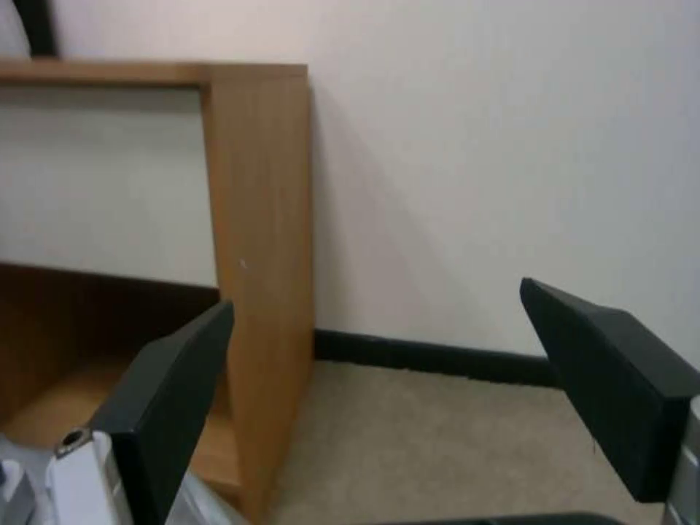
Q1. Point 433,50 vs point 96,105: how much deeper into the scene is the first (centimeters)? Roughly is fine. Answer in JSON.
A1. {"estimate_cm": 24}

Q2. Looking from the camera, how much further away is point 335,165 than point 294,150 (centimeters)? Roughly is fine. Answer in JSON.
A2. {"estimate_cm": 9}

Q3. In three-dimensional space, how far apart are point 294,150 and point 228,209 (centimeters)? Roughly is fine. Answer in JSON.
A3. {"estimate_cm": 22}

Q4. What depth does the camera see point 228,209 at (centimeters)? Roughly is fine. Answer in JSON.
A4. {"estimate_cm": 35}

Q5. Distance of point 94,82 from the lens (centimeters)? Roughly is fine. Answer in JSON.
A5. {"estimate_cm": 31}

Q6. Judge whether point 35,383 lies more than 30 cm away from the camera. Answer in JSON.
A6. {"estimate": true}

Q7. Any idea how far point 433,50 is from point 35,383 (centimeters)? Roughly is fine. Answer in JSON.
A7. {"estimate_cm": 74}

